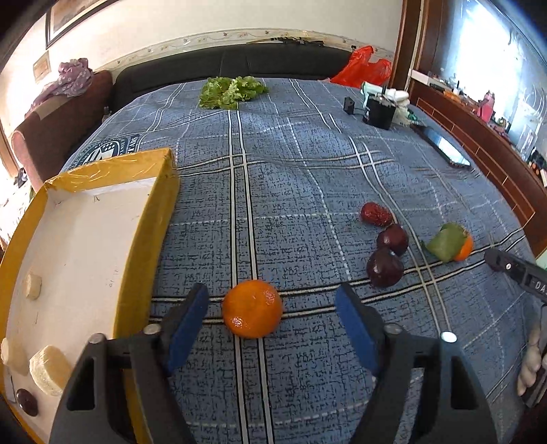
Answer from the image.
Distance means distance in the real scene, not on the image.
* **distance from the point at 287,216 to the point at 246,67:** 1323 mm.
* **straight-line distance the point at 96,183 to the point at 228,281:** 208 mm.
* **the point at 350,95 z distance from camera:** 425 mm.
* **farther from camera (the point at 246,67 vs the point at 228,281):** The point at 246,67.
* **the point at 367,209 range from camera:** 173 mm.
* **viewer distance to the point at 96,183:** 182 mm.
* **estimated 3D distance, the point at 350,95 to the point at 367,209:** 423 mm.
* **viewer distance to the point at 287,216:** 178 mm.
